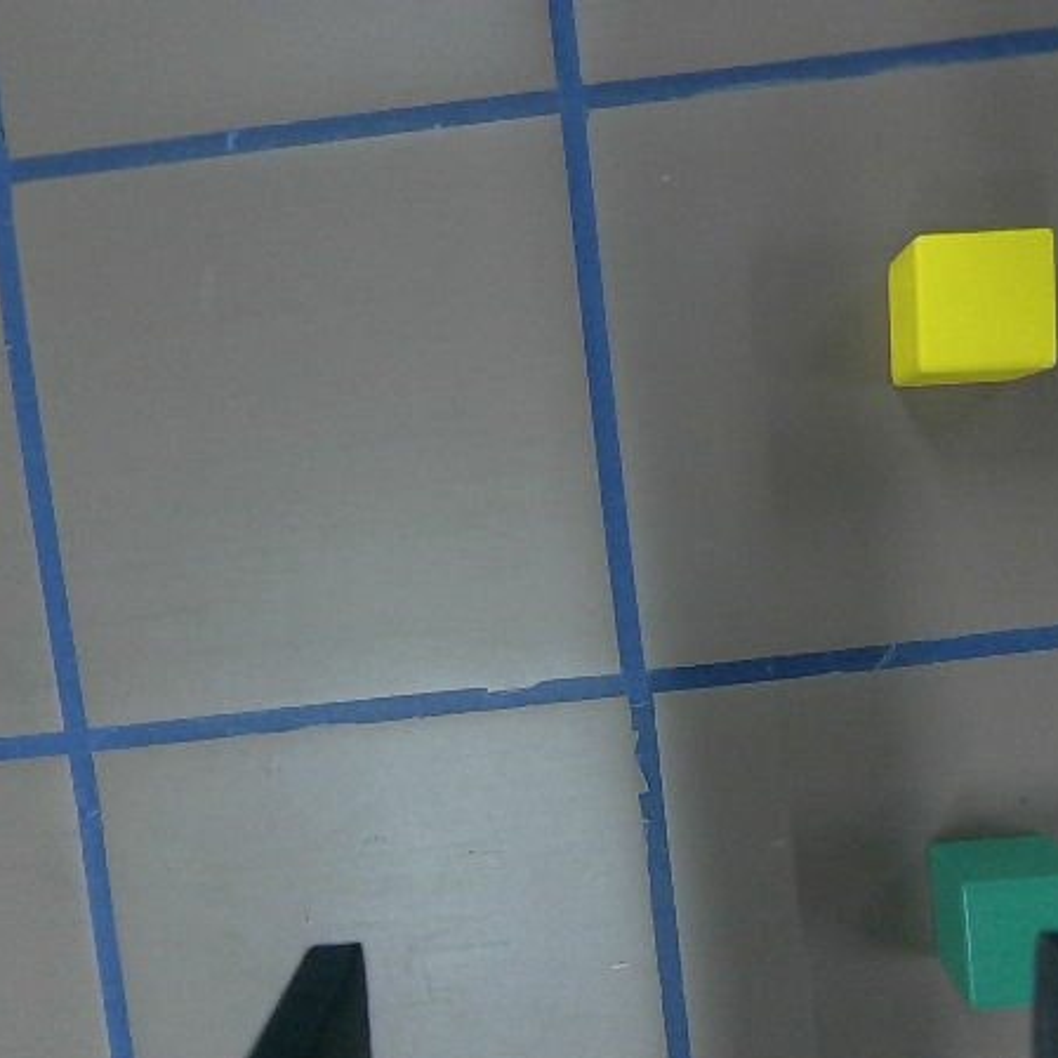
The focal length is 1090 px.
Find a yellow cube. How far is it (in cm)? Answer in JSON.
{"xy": [969, 293], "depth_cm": 39.0}
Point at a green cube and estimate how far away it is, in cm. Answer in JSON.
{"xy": [1007, 889], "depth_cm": 40.6}
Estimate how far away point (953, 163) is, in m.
0.43
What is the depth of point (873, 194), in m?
0.44
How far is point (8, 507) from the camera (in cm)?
45.9
